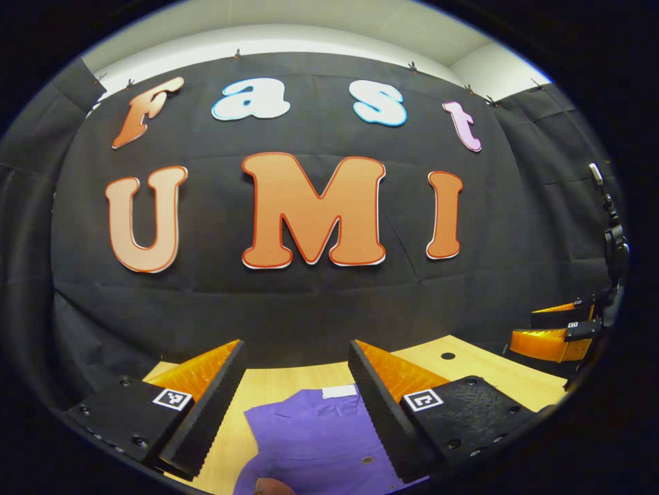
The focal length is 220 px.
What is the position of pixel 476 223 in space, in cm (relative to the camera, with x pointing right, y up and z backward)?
(56.5, 10.3, -69.8)

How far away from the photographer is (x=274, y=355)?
59.9 centimetres

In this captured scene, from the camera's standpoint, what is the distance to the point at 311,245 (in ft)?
1.823

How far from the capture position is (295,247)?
55.4cm

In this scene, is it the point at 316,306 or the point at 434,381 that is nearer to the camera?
the point at 434,381

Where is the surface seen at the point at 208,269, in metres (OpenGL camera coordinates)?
(-0.320, -0.065, -0.518)

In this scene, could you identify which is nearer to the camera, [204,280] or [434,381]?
[434,381]

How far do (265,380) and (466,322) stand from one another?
0.807 metres

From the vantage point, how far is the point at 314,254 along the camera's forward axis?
560mm

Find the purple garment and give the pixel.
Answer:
[312,439]

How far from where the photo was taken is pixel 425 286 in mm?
661

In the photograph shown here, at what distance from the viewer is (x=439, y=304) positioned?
698mm

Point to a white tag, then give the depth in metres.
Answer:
[340,392], 0.482 metres

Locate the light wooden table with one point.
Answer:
[478, 368]

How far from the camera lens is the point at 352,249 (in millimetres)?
579

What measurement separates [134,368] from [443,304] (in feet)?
3.927

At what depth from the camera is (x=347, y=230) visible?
1.872 ft

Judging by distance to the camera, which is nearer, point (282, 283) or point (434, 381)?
point (434, 381)

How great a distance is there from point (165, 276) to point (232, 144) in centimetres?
47.5

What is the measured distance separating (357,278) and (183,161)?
0.639 m
